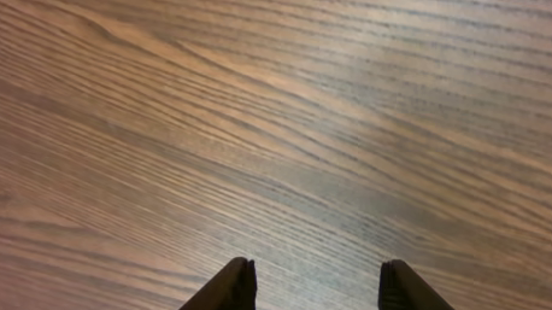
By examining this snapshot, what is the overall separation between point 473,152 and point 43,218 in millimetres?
332

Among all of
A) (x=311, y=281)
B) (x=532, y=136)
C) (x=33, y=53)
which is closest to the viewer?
(x=532, y=136)

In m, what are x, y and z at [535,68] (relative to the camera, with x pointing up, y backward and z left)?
(0.050, -0.210, -0.151)

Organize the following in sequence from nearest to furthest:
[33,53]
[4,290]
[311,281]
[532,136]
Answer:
1. [532,136]
2. [311,281]
3. [33,53]
4. [4,290]

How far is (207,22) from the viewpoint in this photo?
0.861 ft

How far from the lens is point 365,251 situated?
0.871ft

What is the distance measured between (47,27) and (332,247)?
10.28 inches

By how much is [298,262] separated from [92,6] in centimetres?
23.3

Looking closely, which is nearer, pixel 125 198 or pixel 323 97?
pixel 323 97

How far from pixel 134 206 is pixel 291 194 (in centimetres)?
12.5

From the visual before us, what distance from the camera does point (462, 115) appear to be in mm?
228

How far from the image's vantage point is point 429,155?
0.239 metres

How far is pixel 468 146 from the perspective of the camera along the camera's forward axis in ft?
0.757

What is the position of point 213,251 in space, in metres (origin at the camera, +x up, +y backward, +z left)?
(-0.071, -0.300, 0.045)

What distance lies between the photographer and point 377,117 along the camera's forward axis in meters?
0.243

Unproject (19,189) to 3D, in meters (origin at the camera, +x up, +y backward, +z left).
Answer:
(-0.028, -0.340, 0.207)

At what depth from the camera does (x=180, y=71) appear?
27.6 cm

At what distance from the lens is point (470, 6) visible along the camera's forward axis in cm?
21.3

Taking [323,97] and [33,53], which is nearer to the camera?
[323,97]

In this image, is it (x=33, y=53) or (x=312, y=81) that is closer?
(x=312, y=81)

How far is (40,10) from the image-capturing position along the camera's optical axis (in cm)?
29.7

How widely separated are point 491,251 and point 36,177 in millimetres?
344

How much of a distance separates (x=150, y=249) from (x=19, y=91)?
0.158m
